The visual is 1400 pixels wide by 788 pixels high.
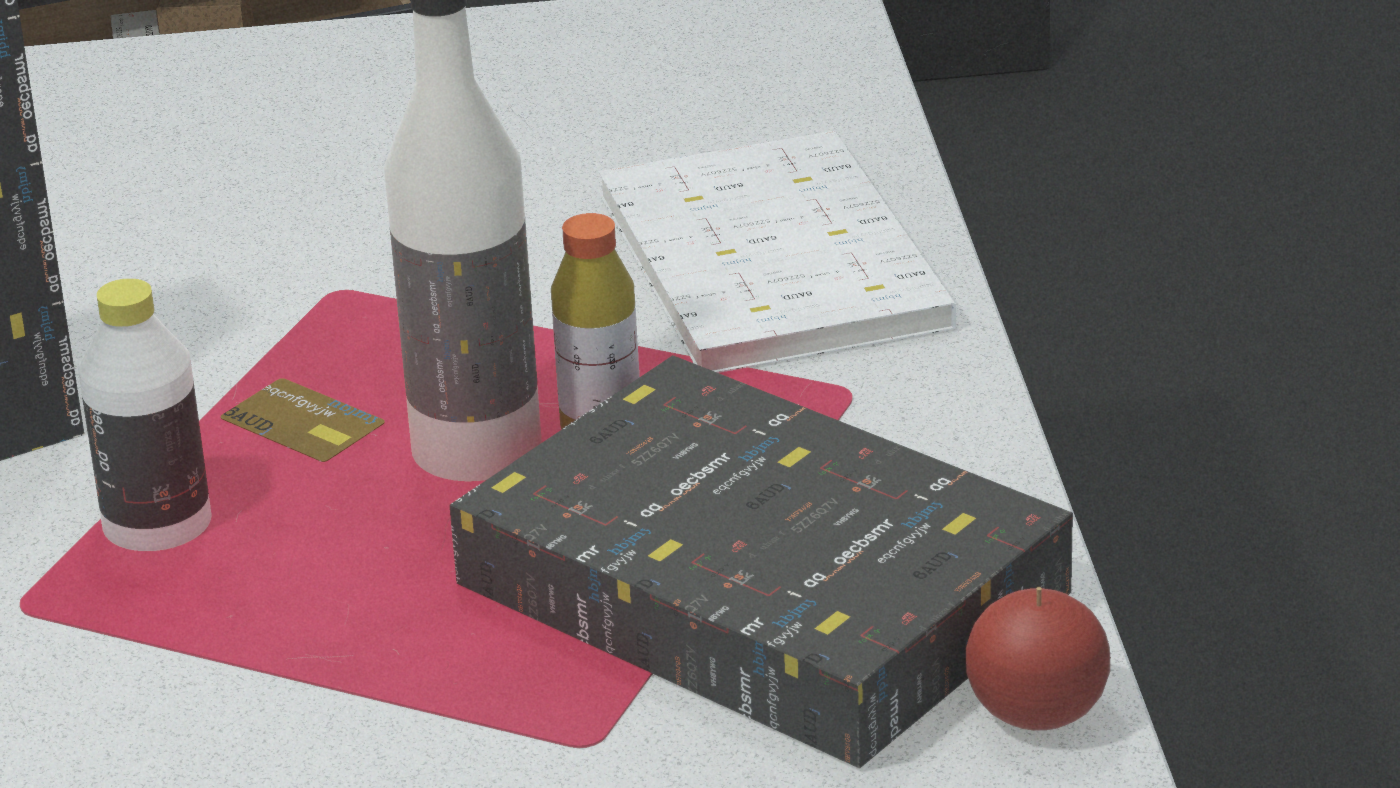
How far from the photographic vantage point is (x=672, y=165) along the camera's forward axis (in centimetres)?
232.4

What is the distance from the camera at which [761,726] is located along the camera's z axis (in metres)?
1.848

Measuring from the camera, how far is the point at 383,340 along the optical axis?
2.187 meters

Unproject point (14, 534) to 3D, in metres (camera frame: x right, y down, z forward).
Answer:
(-0.388, 0.080, 2.026)

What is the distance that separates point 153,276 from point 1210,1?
202.5 centimetres

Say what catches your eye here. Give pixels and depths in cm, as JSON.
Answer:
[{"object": "card", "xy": [302, 419], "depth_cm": 211.2}, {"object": "box", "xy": [758, 554], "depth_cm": 188.2}]

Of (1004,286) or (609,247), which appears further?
(1004,286)

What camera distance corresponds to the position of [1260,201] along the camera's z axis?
11.940ft

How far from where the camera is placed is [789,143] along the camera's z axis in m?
2.343

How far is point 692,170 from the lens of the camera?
7.602 feet

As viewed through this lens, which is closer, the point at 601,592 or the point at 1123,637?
the point at 601,592

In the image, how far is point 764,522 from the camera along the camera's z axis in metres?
1.908

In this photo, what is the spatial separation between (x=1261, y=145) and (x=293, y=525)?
1934mm

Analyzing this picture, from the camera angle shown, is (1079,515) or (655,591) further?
(1079,515)

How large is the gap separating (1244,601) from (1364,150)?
82.9cm

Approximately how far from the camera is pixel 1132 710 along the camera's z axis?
184.7 cm

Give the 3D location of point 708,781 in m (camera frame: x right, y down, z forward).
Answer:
(0.004, 0.196, 1.811)

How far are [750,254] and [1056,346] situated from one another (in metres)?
1.234
